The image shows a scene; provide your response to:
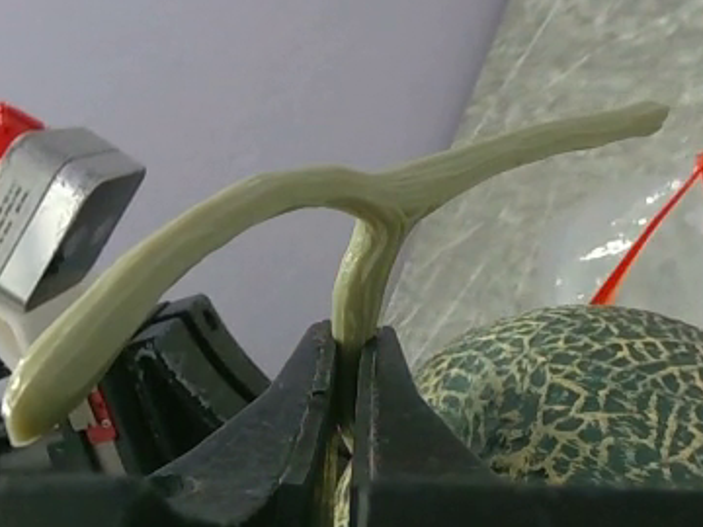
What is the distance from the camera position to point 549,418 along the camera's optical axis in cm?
13.3

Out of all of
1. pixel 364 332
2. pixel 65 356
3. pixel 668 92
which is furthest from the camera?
pixel 668 92

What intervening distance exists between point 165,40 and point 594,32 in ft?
1.177

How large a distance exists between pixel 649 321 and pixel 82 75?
1.966 ft

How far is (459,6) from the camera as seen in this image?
740 millimetres

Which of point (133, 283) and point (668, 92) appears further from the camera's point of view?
point (668, 92)

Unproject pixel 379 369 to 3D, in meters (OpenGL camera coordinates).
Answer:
(0.004, -0.016, -0.115)

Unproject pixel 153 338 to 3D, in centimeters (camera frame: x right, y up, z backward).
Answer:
(-5.4, -2.0, -21.2)

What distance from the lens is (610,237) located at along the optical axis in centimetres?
49.1

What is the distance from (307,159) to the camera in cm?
73.1

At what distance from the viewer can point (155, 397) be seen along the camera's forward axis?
212 mm

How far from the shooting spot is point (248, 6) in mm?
681

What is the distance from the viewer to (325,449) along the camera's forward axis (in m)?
0.095

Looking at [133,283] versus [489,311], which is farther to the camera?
[489,311]

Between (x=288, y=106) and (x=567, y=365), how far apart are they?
602 millimetres

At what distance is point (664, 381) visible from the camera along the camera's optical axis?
0.136 meters

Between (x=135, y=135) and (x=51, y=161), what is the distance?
1.658ft

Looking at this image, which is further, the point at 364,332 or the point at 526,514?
the point at 364,332

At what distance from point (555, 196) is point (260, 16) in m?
0.315

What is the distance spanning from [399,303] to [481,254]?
131mm

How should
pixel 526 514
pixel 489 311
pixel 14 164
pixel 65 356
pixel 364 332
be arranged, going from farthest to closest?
pixel 489 311, pixel 14 164, pixel 364 332, pixel 65 356, pixel 526 514

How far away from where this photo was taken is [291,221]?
74.0 centimetres

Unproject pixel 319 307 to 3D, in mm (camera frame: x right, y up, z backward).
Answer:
(-32, -43, -769)
